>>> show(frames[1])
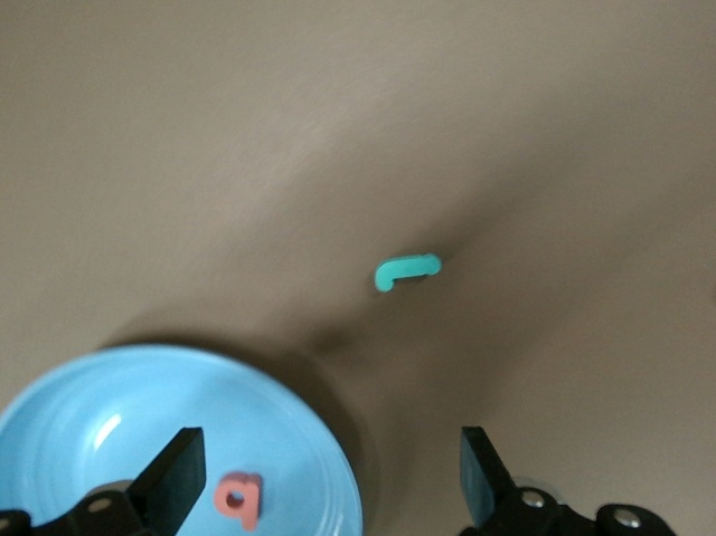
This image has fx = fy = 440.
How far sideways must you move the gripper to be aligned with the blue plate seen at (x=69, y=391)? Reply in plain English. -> I'd say 137 millimetres to the left.
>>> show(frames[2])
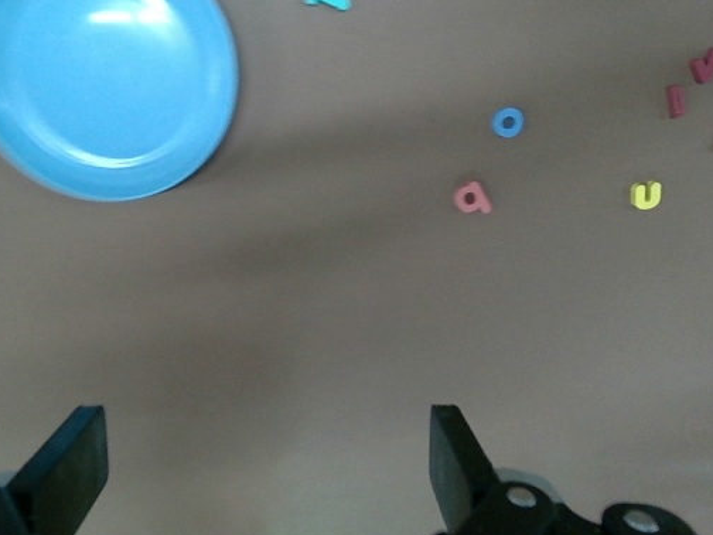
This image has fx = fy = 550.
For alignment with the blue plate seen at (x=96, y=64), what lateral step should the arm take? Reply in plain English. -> 149 millimetres to the left or so.
